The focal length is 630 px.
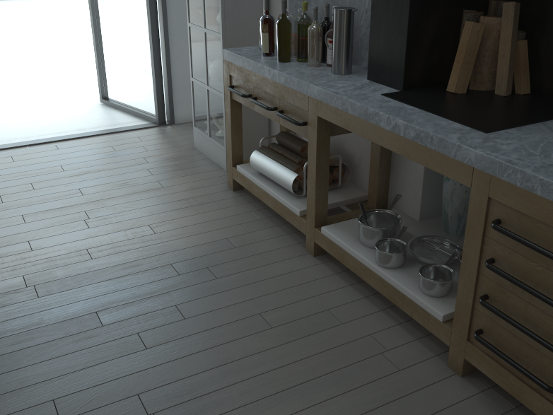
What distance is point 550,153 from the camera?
2209mm

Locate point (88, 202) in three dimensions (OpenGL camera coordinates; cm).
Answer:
(-125, 3, -418)

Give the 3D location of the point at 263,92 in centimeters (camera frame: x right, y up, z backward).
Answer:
(-8, 67, -365)

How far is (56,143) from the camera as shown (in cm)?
527

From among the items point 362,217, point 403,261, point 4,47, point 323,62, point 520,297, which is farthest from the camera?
point 4,47

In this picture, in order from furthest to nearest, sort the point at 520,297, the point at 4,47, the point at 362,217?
1. the point at 4,47
2. the point at 362,217
3. the point at 520,297

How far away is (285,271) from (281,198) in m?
0.53

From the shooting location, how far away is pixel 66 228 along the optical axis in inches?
151

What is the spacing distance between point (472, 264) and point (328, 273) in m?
1.08

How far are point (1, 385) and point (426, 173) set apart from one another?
2.23 metres

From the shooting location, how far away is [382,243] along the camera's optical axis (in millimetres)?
3034

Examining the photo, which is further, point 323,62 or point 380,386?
point 323,62

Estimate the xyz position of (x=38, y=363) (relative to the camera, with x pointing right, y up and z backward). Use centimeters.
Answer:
(-100, -66, -268)

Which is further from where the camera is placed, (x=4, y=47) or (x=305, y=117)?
(x=4, y=47)

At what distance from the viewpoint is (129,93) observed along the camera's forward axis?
2216 cm

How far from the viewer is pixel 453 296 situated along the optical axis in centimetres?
273

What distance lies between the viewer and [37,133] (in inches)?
218

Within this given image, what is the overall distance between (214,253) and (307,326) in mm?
859

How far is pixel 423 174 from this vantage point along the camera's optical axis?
330 cm

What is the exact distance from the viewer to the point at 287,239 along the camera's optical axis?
3.70 m

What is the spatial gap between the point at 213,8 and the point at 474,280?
19.6 meters

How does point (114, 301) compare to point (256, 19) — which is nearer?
point (114, 301)

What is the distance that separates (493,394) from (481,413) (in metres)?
0.13
